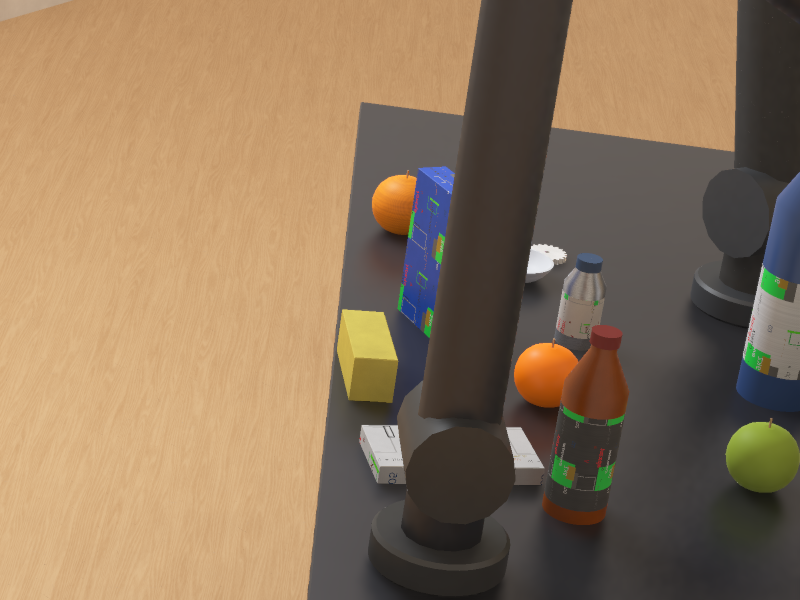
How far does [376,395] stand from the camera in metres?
2.36

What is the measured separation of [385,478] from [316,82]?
346.0 cm

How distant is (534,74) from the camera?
184.0 cm

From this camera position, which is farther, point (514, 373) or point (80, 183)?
point (80, 183)

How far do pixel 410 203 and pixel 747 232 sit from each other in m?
0.43

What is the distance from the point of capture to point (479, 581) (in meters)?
2.01

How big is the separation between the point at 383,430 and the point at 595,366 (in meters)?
0.26

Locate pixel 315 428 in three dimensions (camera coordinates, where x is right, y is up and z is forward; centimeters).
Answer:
(-14.6, -22.2, 381.0)

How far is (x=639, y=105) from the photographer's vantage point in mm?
5757

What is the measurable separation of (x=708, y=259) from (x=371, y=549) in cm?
98.7

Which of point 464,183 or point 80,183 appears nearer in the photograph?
point 464,183

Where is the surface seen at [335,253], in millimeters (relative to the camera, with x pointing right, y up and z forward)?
(-133, 96, 4549)

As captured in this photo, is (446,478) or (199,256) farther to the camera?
(199,256)

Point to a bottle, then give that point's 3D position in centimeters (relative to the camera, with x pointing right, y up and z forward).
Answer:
[581, 303], at (20.9, -0.4, 253.7)

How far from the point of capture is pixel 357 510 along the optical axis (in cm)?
213.9

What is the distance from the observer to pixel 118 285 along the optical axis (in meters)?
4.25

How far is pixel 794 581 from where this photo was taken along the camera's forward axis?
2127mm

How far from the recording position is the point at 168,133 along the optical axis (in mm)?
5078
